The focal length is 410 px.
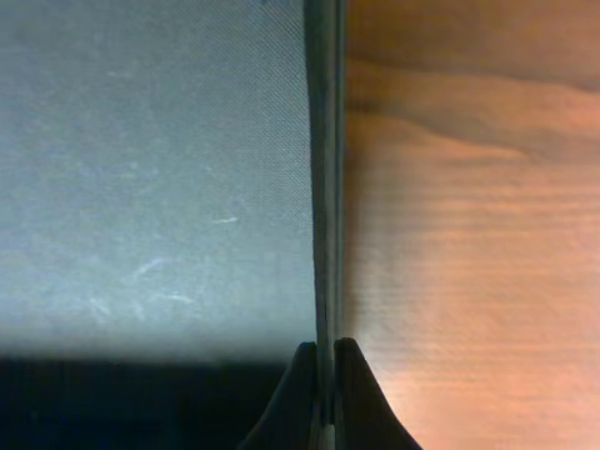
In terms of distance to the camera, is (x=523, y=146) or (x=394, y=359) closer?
(x=523, y=146)

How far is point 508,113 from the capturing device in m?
0.119

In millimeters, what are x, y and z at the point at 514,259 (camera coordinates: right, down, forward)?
(77, 12, 141)

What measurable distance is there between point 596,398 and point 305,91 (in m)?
0.177

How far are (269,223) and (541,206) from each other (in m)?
0.092

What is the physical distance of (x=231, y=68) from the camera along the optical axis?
0.375 feet

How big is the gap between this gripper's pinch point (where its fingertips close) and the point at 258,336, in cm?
6.6

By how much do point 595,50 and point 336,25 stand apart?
0.074 meters

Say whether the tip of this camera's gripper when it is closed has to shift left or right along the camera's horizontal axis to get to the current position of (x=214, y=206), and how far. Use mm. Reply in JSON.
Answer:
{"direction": "left", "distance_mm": 33}

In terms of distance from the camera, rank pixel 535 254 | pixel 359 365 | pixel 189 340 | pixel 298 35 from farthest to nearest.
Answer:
1. pixel 189 340
2. pixel 535 254
3. pixel 298 35
4. pixel 359 365

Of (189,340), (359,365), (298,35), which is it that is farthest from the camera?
(189,340)

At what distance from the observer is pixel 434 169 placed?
5.08 inches

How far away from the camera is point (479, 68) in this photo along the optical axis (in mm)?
115

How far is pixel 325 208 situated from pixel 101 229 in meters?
0.077

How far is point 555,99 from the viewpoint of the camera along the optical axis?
0.383 feet

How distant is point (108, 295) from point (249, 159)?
78mm

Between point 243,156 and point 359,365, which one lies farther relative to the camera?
point 243,156

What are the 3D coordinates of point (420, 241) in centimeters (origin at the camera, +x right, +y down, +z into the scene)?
(4.3, 0.6, 14.1)

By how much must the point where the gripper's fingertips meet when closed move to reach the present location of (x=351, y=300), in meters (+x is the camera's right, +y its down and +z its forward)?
(0.015, -0.006, 0.059)

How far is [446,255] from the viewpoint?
143 mm

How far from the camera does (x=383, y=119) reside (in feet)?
0.405

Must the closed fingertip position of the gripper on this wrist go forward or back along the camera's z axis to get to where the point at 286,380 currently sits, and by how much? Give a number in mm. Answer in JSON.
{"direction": "back", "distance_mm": 19}

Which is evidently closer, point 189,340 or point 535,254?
point 535,254

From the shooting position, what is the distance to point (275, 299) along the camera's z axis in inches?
5.87

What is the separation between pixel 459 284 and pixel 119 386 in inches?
5.68

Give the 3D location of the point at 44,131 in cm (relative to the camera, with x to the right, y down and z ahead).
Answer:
(-7.8, -2.9, 12.8)

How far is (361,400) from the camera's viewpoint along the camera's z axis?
6.7cm
